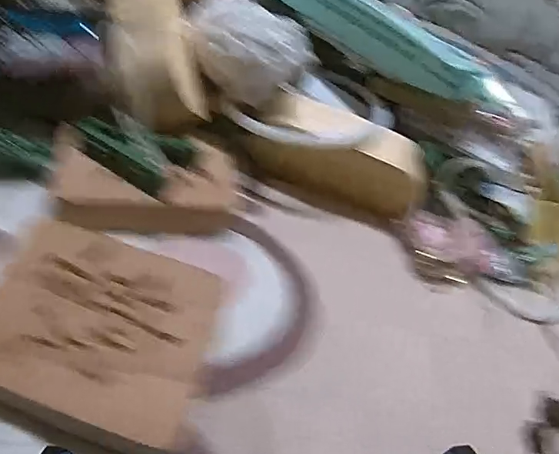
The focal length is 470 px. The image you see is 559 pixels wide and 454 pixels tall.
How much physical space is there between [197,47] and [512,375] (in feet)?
0.71

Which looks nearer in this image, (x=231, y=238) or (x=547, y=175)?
(x=231, y=238)

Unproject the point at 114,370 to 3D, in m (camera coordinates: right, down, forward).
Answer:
(-0.047, 0.040, 0.125)

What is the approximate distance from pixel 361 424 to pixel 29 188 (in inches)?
6.43

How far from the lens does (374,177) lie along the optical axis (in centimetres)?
23.0

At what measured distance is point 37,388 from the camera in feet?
0.37

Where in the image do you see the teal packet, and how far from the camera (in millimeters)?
(367, 27), 224 millimeters

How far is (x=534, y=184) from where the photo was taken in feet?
0.98

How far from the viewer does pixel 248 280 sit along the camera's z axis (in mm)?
184

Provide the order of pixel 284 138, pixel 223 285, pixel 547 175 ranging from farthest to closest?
1. pixel 547 175
2. pixel 284 138
3. pixel 223 285

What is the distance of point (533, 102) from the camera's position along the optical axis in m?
0.49

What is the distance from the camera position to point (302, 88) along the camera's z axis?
0.783 feet

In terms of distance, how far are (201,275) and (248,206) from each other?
6.5 cm

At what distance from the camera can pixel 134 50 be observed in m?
0.19

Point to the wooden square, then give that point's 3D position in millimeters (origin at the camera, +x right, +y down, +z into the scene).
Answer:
(92, 333), at (-56, 30, 130)

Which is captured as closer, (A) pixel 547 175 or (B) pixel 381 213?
(B) pixel 381 213

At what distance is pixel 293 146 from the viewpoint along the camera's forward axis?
0.741 ft

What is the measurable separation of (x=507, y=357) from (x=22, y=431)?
0.681 ft

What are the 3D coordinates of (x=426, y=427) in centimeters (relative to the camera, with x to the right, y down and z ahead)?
(5.6, 7.3, 16.0)
